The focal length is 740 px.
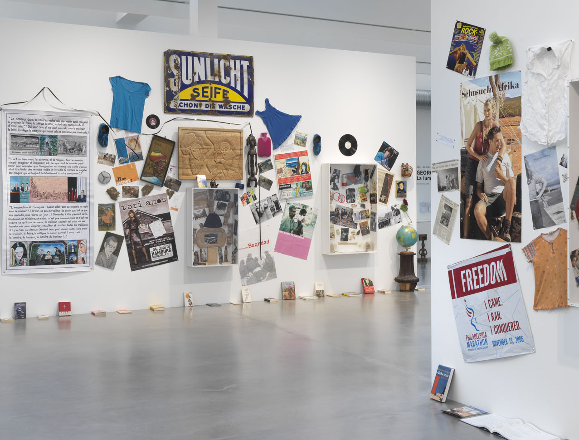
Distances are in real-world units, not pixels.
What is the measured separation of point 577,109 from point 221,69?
587 cm

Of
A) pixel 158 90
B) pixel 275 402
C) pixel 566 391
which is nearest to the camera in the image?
pixel 566 391

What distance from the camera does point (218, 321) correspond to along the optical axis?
7.71 m

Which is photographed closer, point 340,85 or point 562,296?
point 562,296

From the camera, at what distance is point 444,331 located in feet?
15.4

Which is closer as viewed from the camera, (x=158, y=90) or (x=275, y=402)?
(x=275, y=402)

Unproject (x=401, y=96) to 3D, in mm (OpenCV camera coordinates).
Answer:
(1532, -1683, 9959)

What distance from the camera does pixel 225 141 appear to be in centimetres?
880

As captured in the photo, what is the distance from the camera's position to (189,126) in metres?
8.70

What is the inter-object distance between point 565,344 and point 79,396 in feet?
10.1

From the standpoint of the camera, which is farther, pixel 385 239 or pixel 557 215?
pixel 385 239

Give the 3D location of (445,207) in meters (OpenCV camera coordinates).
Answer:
(1.00, -0.08, 4.66)

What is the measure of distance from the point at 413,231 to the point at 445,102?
17.5ft

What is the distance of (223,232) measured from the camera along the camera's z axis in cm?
872

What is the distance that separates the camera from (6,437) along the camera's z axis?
163 inches

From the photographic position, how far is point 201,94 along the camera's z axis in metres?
8.74

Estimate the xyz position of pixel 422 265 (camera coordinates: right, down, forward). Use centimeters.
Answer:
(249, 84, 1361)

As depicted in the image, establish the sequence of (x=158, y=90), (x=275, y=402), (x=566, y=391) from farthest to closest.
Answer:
(x=158, y=90) → (x=275, y=402) → (x=566, y=391)

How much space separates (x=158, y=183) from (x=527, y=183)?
17.5 feet

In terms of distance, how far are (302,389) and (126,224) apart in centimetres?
410

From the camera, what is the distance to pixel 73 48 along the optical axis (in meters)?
8.27

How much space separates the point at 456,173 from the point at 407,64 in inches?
226

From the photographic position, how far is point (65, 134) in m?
8.19
